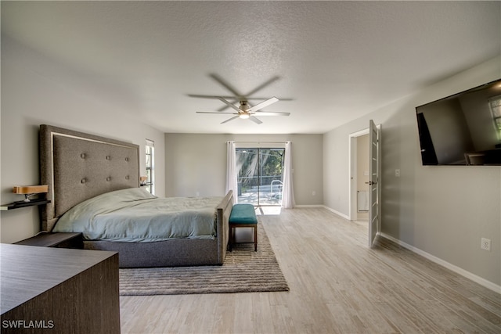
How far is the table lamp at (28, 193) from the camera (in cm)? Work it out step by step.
Edge pixels: (12, 192), (48, 191)
Physical size ≈ 34.6 cm
Size in the image = √((48 − 12)² + (192 − 191)²) = 36 px
Focal length ≈ 190 px
Depth = focal length × physical size ÷ size in the image = 190 × 34.6 ÷ 36 = 182.6 cm
